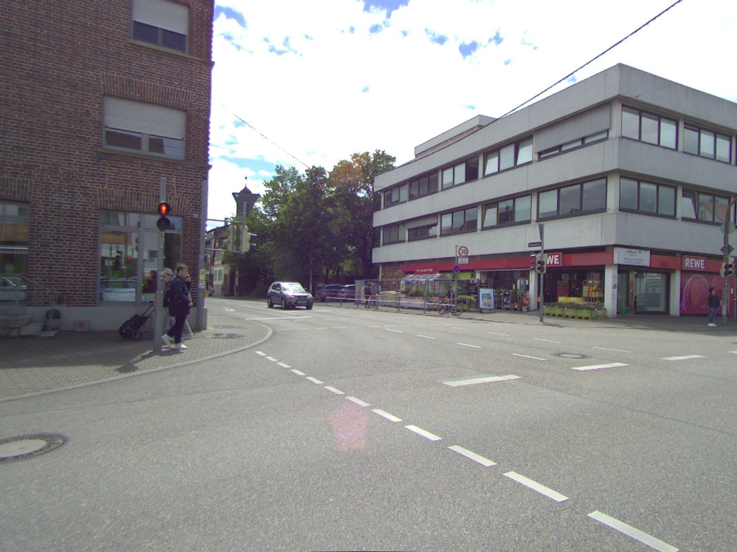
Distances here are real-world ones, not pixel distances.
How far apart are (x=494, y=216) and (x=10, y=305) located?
27.4m

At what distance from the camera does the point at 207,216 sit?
12.9 metres

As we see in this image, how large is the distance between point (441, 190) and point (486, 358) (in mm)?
28672

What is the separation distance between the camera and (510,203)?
99.3ft

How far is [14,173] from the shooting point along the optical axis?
1104cm

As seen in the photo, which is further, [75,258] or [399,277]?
[399,277]

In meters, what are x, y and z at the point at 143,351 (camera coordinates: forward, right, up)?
(8.71, -4.33, -1.40)

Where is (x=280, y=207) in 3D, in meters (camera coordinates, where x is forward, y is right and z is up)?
(55.42, -10.76, 8.01)

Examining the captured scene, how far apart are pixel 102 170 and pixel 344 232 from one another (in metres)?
39.9

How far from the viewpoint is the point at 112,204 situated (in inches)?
476

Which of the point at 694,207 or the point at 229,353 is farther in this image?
the point at 694,207

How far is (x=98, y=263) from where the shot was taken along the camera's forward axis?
1208 centimetres

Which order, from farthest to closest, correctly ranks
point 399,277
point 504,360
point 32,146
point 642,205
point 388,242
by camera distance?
point 388,242 > point 399,277 > point 642,205 > point 32,146 > point 504,360

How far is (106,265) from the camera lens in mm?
12170

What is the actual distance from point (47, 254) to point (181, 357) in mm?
5966

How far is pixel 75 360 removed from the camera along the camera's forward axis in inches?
301

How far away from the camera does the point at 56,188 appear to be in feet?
37.6

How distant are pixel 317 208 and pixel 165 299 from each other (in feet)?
127

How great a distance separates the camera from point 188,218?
1305cm

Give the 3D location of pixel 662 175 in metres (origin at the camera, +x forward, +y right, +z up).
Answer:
(25.07, 16.18, 5.32)

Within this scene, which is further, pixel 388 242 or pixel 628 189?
pixel 388 242

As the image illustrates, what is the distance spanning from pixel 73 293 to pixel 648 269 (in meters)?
30.0

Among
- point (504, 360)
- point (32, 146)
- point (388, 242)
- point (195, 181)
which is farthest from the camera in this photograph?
point (388, 242)
